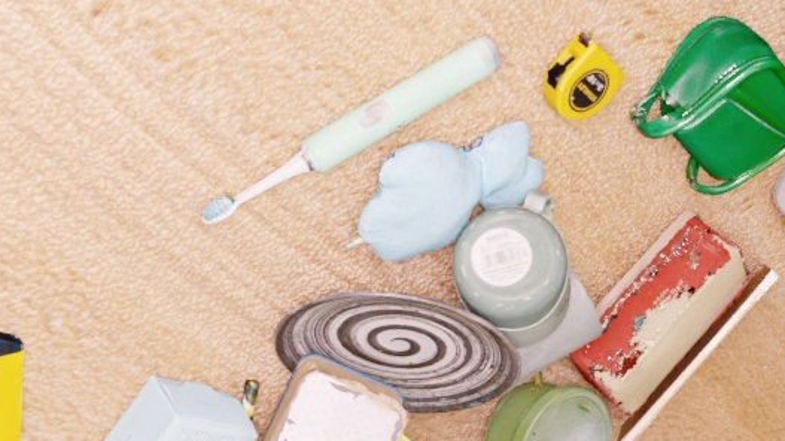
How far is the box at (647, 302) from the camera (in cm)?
116.6
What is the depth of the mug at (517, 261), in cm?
98.6
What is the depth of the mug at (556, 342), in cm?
109.3
